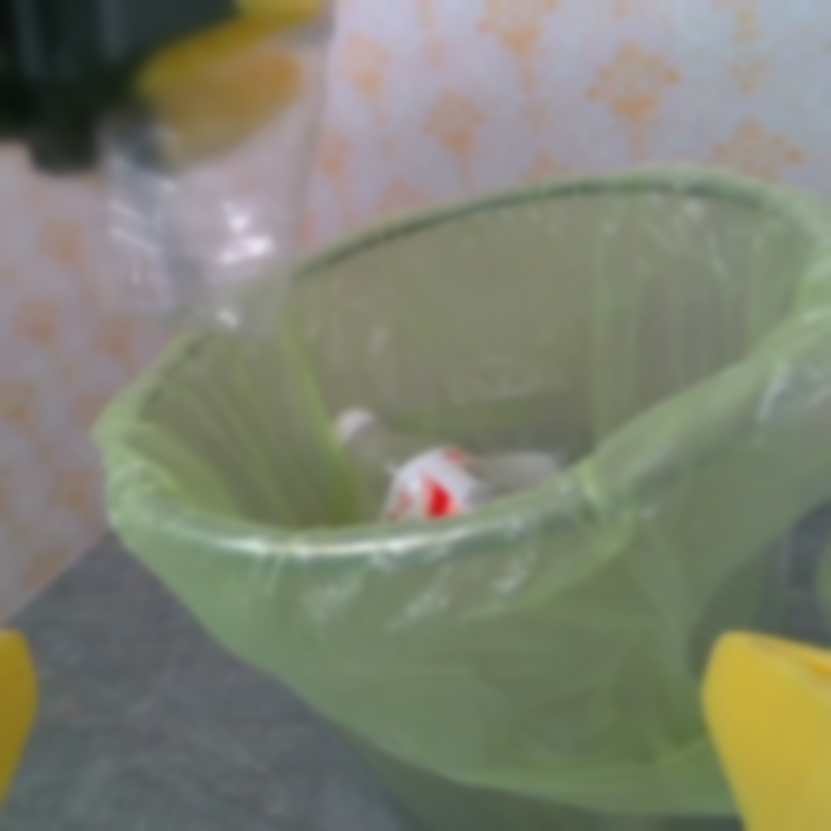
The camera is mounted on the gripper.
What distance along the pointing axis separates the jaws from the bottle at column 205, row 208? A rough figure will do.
15 cm
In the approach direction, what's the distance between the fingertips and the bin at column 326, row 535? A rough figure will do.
7 cm
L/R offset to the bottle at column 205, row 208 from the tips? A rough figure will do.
5 cm to the left
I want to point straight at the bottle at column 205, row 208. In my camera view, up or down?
up
